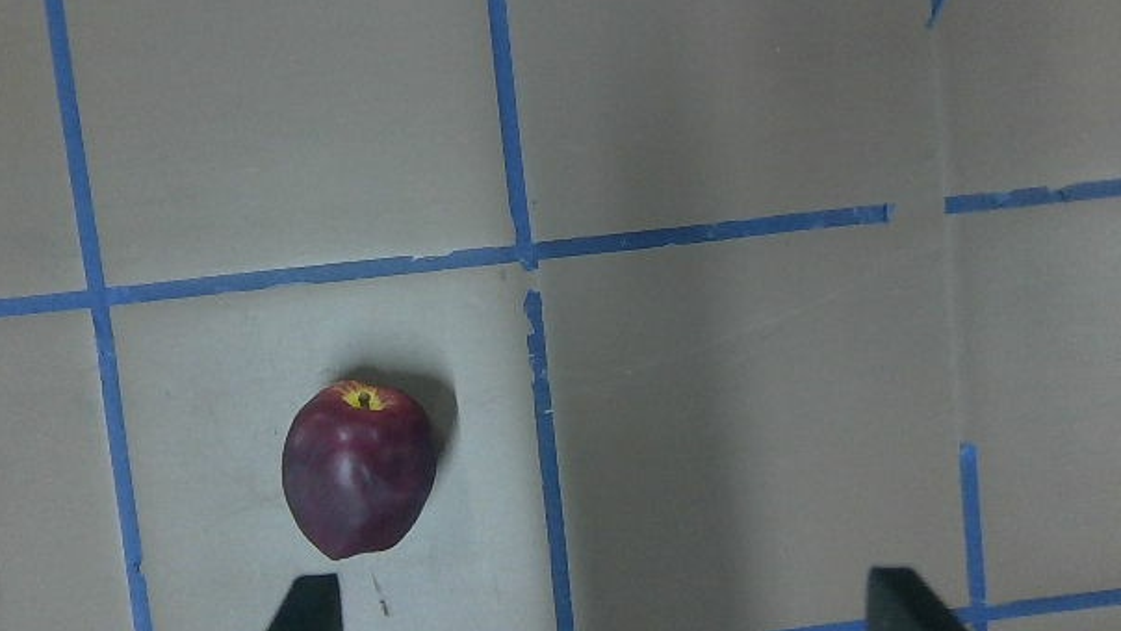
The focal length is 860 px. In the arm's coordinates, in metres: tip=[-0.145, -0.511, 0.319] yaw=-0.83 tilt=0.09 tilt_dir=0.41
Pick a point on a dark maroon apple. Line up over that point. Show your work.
Dark maroon apple: pixel (357, 468)
Spot straight below the gripper: (543, 364)
Gap right in the image ≈ -0.094 m
Gap up in the image ≈ -0.040 m
Image right, in the arm's axes = (cos(yaw), sin(yaw)) = (cos(-0.83), sin(-0.83)) = (0.675, -0.738)
Image up, in the arm's axes = (-sin(yaw), cos(yaw)) = (0.738, 0.675)
Move = gap right × image right + gap up × image up = -0.094 × (0.675, -0.738) + (-0.040) × (0.738, 0.675) = (-0.093, 0.042) m
Target = tip + move = (-0.145, -0.511) + (-0.093, 0.042) = (-0.238, -0.469) m
Length of the move = √((-0.093)² + 0.042²) = 0.102 m
Lined up to begin with (within 0.02 m)? 0.102 ≥ 0.02, so no
